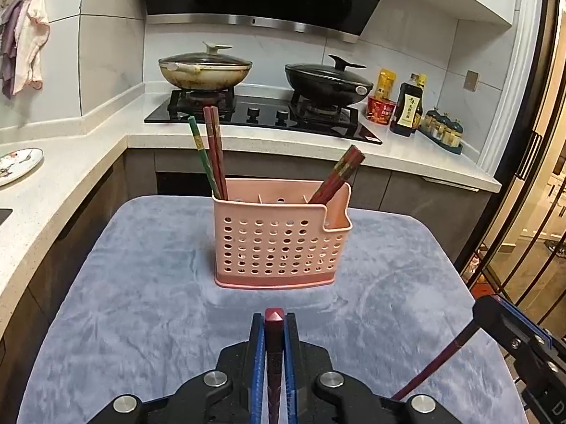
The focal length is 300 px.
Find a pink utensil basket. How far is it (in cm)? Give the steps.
Position in the image: (274, 239)
Endpoints: (215, 233), (348, 233)
Apparent size = 348 − 215 = 133 px
Physical size ≈ 18.0 cm
Depth = focal length × physical size ÷ apparent size = 300 × 18.0 ÷ 133 = 40.6 cm
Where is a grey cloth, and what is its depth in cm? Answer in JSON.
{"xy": [146, 319], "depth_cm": 36.1}
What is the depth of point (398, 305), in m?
0.432
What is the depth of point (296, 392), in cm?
7.5
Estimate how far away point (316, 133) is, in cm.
86.2
